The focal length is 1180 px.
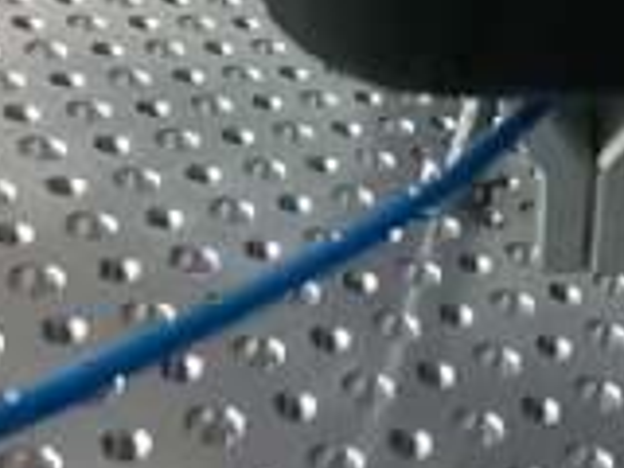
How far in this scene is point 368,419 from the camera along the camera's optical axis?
20.0 centimetres

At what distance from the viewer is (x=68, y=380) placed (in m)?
0.193

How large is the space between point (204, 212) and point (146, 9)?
9.6cm

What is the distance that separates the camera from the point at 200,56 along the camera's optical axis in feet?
0.993

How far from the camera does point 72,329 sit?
20.8 centimetres

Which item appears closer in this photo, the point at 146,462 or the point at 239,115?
the point at 146,462

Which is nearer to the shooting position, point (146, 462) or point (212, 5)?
point (146, 462)

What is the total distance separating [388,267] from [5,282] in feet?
0.233

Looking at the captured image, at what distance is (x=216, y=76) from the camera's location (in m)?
0.294

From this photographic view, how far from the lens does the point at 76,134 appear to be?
258 millimetres

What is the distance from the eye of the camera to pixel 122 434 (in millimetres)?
188

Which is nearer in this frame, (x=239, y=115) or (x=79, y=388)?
(x=79, y=388)

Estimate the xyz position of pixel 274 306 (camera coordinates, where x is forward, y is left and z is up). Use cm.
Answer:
(22.1, 0.7, -1.3)

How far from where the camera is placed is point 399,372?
21.2 centimetres

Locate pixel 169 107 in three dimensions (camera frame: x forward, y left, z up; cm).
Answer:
(27.7, 3.2, 2.9)

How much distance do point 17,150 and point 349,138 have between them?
74mm

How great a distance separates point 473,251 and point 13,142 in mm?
96
